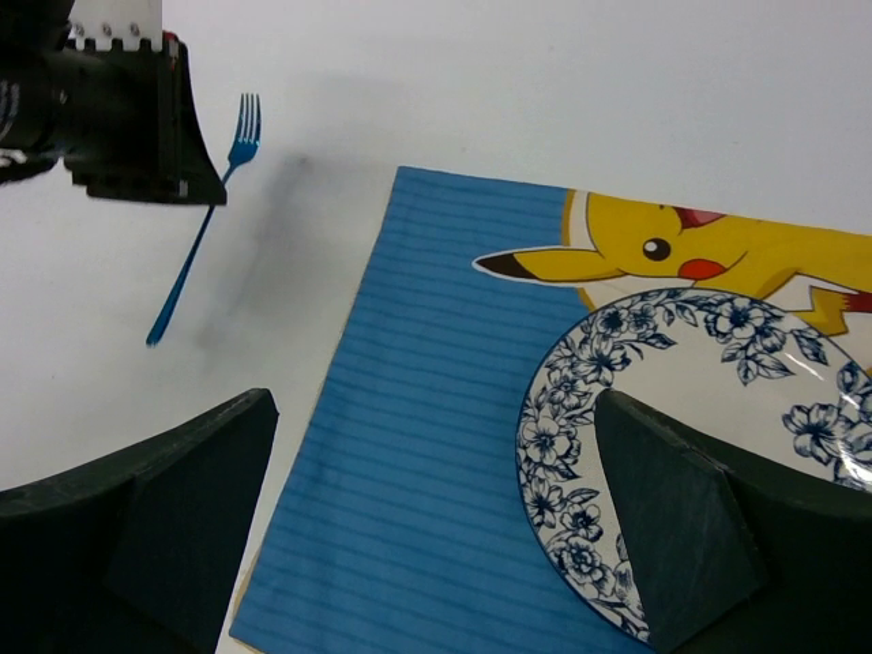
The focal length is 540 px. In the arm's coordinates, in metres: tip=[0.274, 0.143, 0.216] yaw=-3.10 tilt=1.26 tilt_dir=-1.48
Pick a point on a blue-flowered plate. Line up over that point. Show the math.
Blue-flowered plate: pixel (728, 364)
Where the gripper would land: (491, 485)
Offset right in the image ≈ 0.154 m
Offset up in the image ≈ 0.071 m
Image right, in the arm's axes = (cos(yaw), sin(yaw)) = (cos(-3.10), sin(-3.10)) = (-0.999, -0.042)
Image up, in the arm's axes = (-sin(yaw), cos(yaw)) = (0.042, -0.999)
Move = offset right × image right + offset up × image up = 0.154 × (-0.999, -0.042) + 0.071 × (0.042, -0.999) = (-0.151, -0.077) m
Target = tip + move = (0.274, 0.143) + (-0.151, -0.077) = (0.123, 0.066) m
Distance to move = √((-0.151)² + (-0.077)²) = 0.169 m
Lined up before moving (within 0.02 m)? 0.169 ≥ 0.02, so no
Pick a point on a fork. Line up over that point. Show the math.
Fork: pixel (247, 142)
Where the gripper would land: (491, 485)
Offset right in the image ≈ -0.180 m
Offset up in the image ≈ 0.263 m
Image right, in the arm's axes = (cos(yaw), sin(yaw)) = (cos(-3.10), sin(-3.10)) = (-0.999, -0.042)
Image up, in the arm's axes = (-sin(yaw), cos(yaw)) = (0.042, -0.999)
Move = offset right × image right + offset up × image up = -0.180 × (-0.999, -0.042) + 0.263 × (0.042, -0.999) = (0.191, -0.255) m
Target = tip + move = (0.274, 0.143) + (0.191, -0.255) = (0.465, -0.112) m
Distance to move = √(0.191² + (-0.255)²) = 0.319 m
Lined up before moving (within 0.02 m)? 0.319 ≥ 0.02, so no
